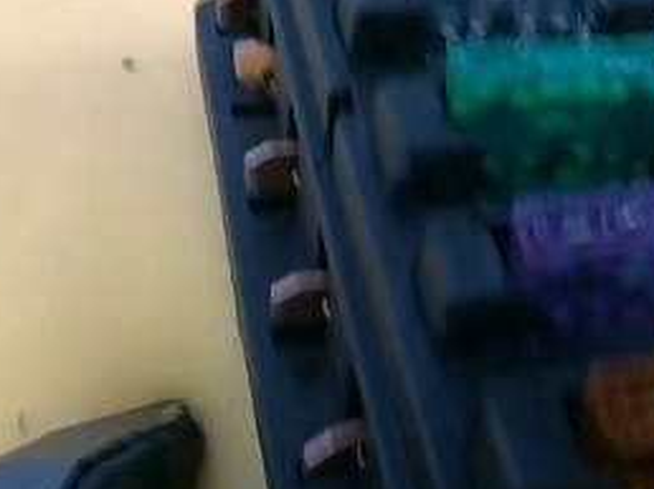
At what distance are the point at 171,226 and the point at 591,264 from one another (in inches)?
2.43

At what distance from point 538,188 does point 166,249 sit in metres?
0.048

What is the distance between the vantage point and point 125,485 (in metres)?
0.083

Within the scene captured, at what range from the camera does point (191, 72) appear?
138 mm

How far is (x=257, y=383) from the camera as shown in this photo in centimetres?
9.1

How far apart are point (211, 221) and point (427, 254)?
5.0 centimetres

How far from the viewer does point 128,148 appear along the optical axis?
0.128 meters

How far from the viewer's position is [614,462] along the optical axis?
0.201 ft

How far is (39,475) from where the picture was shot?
0.080 m

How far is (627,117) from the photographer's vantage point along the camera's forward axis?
8.5 centimetres

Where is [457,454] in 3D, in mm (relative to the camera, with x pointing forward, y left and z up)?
(68, -9, -15)

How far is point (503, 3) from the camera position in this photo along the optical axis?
0.096 meters

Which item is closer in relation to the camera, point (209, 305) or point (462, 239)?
point (462, 239)

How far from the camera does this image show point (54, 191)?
4.82 inches

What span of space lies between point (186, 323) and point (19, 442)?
0.021m

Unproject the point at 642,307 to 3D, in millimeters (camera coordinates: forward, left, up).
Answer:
(72, -23, -5)

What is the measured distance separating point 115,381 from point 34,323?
0.012m

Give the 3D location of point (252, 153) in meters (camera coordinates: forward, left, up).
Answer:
(0.107, 0.008, 0.009)

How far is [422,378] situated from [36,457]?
34mm
